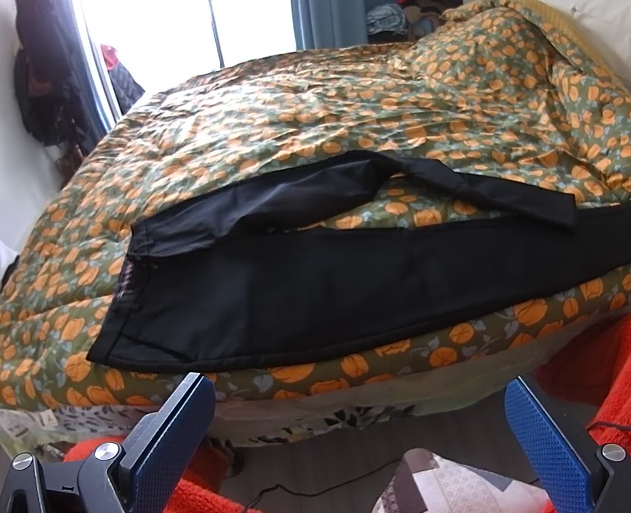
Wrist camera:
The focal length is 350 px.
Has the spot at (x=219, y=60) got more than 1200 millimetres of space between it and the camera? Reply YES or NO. YES.
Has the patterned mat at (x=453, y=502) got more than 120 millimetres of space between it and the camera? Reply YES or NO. YES.
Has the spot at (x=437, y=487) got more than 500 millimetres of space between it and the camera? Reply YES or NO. NO.
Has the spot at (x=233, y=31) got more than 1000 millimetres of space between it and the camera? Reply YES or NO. YES.
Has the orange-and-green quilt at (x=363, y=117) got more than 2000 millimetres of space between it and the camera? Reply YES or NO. NO.
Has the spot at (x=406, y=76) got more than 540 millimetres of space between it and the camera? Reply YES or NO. YES.
